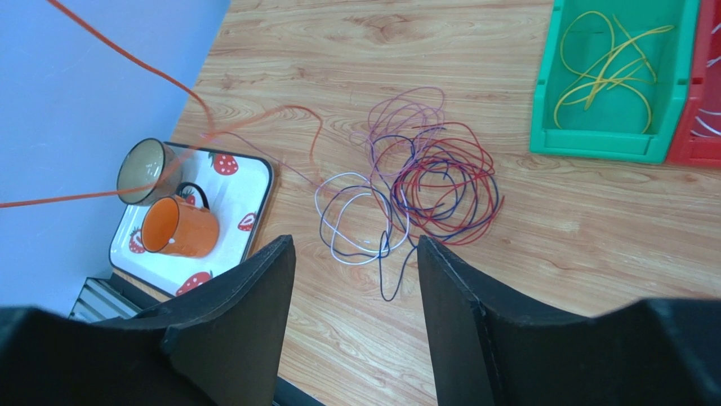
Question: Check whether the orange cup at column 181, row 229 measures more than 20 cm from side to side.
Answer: No.

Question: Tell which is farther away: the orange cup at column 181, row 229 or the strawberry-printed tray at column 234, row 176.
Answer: The strawberry-printed tray.

